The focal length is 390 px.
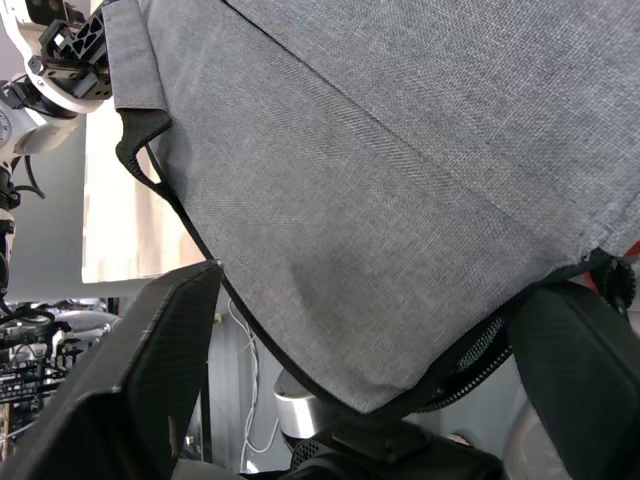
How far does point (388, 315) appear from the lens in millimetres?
103

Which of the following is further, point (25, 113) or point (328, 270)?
point (25, 113)

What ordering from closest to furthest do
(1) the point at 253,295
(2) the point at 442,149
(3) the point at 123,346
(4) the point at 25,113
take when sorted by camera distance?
(3) the point at 123,346, (2) the point at 442,149, (1) the point at 253,295, (4) the point at 25,113

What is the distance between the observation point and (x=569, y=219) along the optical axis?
76mm

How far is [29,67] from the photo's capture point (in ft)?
1.001

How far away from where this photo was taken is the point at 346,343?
114mm

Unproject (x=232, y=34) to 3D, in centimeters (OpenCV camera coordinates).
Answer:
(-3.3, -7.8, 14.8)

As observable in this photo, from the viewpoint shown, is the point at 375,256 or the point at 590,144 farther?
the point at 375,256

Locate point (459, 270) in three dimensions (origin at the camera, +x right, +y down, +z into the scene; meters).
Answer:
(0.032, 0.007, 0.089)

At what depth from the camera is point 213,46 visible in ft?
0.518

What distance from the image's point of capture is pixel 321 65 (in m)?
0.113

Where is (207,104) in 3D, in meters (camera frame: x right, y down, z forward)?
(-0.046, -0.056, 0.162)

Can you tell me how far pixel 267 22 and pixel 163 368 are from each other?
0.115 meters

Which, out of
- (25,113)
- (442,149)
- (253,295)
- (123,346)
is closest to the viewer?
(123,346)

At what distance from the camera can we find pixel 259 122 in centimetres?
13.4

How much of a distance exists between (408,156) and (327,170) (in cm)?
2.6

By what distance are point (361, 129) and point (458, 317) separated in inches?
2.12

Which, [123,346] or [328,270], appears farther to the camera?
[328,270]

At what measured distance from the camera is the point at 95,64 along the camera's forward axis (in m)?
0.305

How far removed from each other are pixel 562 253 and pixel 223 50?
137 millimetres

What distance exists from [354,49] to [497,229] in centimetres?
6.1

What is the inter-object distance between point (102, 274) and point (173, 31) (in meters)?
0.477

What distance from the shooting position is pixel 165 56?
0.668ft
